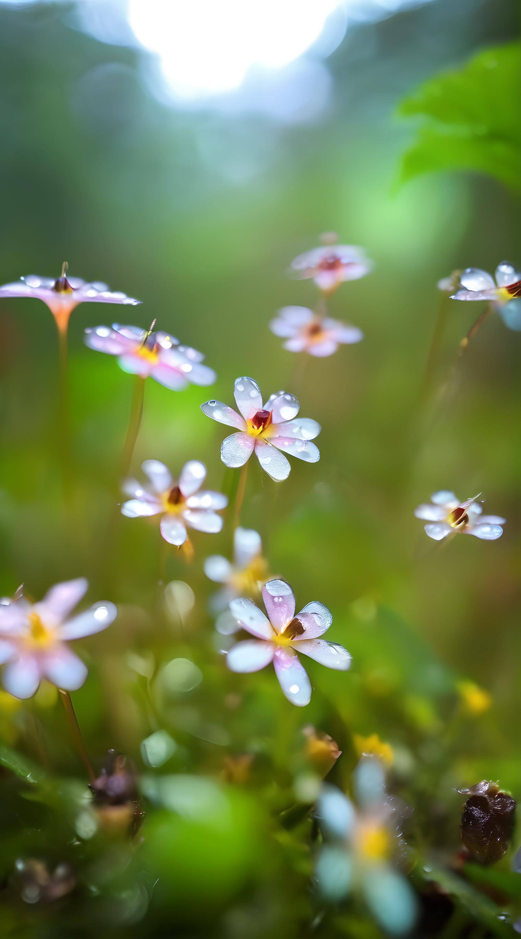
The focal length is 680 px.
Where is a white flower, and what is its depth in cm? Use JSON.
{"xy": [285, 639], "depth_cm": 7.4}
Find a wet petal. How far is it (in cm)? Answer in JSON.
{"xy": [89, 622], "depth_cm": 7.0}
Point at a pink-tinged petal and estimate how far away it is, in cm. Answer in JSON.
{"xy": [325, 652], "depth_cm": 7.1}
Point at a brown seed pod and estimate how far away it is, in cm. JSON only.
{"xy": [487, 822], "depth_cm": 8.0}
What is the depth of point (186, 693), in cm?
10.7
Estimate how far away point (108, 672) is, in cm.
10.5
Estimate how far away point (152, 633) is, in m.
0.113
